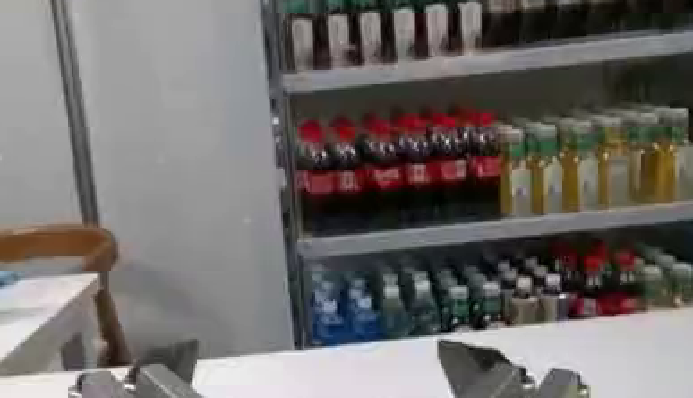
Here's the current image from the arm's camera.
(1) What distance is the spot at pixel (196, 312) from the camera at (metres)? Just the number.
Solution: 1.90
(2) What distance is the spot at pixel (547, 81) from the camera at (metres)? Just the number.
Solution: 1.68
(3) What distance is the spot at pixel (670, 226) from the camera at (metres)? Just the number.
Solution: 1.53
(4) What distance is the spot at pixel (434, 210) from the camera at (metres)? Just the number.
Solution: 1.35
